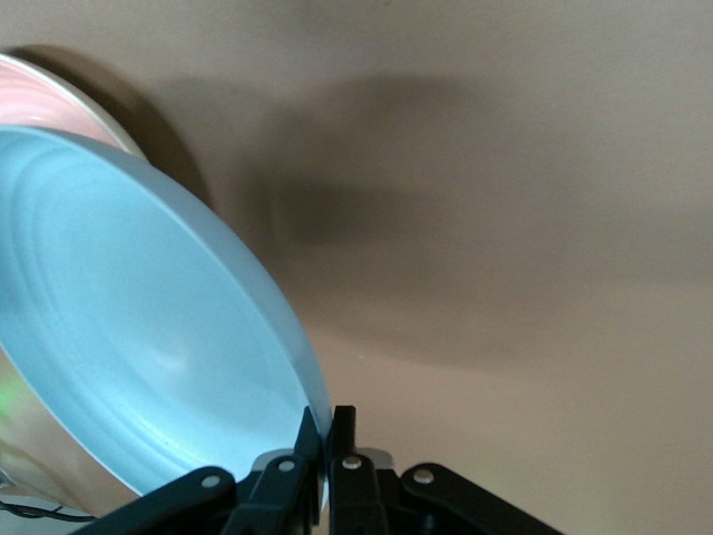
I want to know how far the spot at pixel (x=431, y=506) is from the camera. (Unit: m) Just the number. 0.099
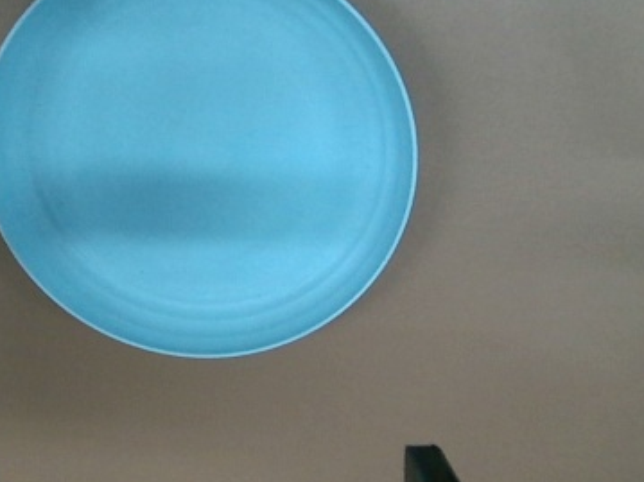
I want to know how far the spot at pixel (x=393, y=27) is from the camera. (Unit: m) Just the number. 0.311
